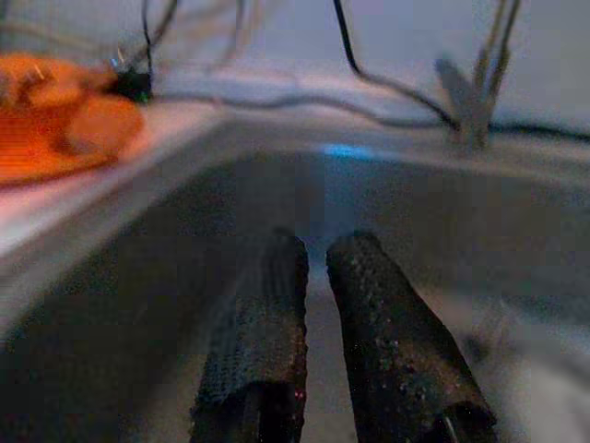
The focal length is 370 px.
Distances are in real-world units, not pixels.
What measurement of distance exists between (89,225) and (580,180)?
385 millimetres

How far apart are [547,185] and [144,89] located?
450 mm

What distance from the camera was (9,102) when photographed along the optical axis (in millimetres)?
245

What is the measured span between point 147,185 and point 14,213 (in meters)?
0.09

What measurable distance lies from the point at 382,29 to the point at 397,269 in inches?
14.45

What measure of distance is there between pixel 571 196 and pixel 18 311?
402 millimetres

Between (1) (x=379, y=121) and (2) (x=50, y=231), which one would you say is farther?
(1) (x=379, y=121)

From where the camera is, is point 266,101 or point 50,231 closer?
point 50,231

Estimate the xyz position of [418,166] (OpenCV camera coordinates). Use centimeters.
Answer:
(11.6, -4.7, 34.5)

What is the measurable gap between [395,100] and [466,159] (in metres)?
0.11

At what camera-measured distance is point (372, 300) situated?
0.07 metres

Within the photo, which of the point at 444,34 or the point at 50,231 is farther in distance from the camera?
the point at 444,34

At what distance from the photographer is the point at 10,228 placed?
8.87 inches

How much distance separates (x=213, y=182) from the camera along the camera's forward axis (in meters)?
0.32

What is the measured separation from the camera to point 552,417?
0.31m

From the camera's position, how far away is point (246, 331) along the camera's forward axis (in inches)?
2.43

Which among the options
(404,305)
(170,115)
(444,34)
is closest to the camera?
(404,305)

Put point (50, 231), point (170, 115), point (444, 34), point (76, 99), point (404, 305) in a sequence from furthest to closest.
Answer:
point (170, 115) → point (444, 34) → point (76, 99) → point (50, 231) → point (404, 305)

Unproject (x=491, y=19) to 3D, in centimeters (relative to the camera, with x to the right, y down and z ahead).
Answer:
(18.8, -18.7, 34.7)

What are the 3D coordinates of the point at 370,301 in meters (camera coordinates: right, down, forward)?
(0.014, 0.016, 0.069)

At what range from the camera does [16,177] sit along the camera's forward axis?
0.26 metres

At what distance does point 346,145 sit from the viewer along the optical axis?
1.191ft

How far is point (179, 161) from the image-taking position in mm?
321
